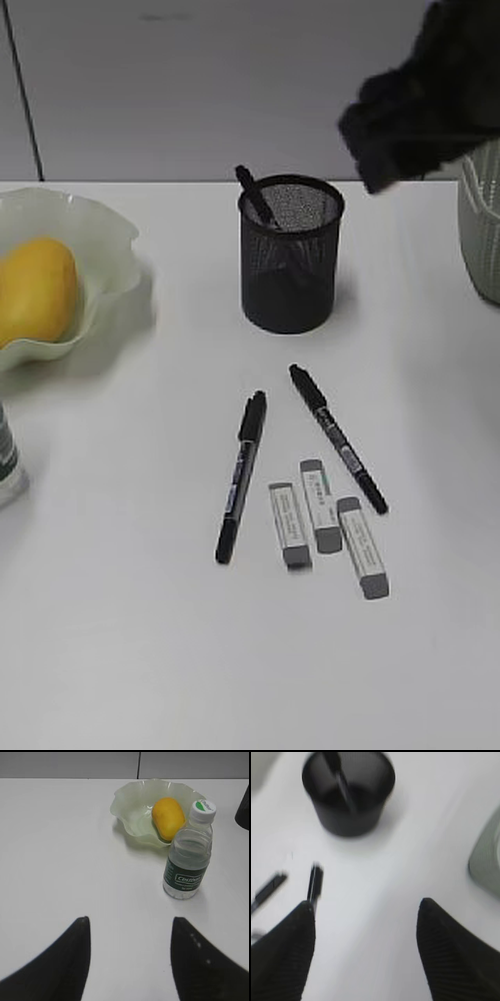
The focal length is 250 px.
**Depth reading at point (328, 984), in centimeters? Tell me briefly.**
The z-distance from the camera to point (328, 984) is 28.8cm.

**Tell me by how much point (285, 770) is farther from the camera than point (259, 944). (in centimeters) Tell me briefly.**
Compared with point (259, 944), point (285, 770) is farther from the lens by 23.4cm.

**From where this photo was taken, how far away is point (316, 919), in centimeters? Tell me briefly.**
Point (316, 919) appears at a camera distance of 29.4cm.

**How far is it from point (285, 770) over to point (413, 872), in centimeters? Tell me briefly.**
The straight-line distance between point (285, 770) and point (413, 872) is 20.5cm.

**Checking: how far is point (328, 984) from point (426, 767), in centimeters? Tell me briefly.**
Going straight from point (328, 984) to point (426, 767) covers 29.2cm.

